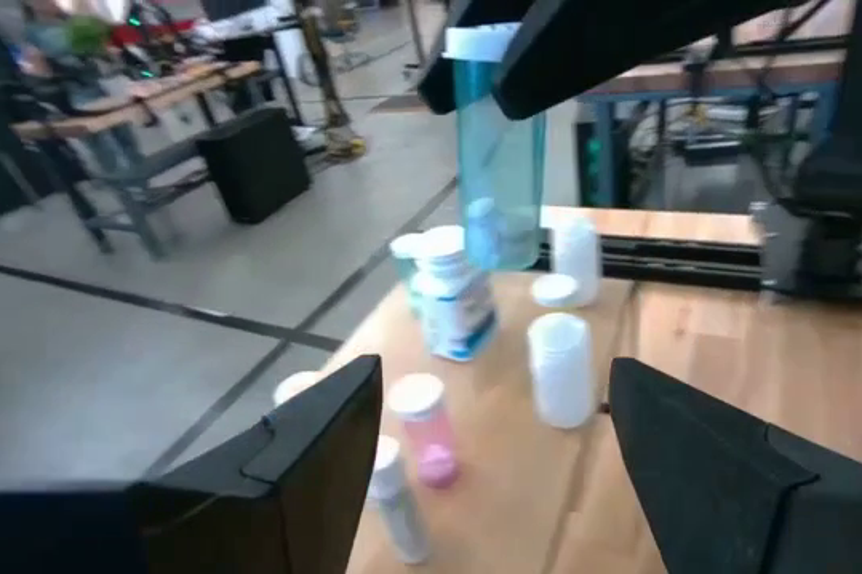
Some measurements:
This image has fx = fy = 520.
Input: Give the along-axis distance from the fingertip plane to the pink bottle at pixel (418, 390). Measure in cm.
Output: 13cm
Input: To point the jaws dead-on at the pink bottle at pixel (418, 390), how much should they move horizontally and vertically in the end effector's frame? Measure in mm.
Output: left by 31mm, down by 77mm
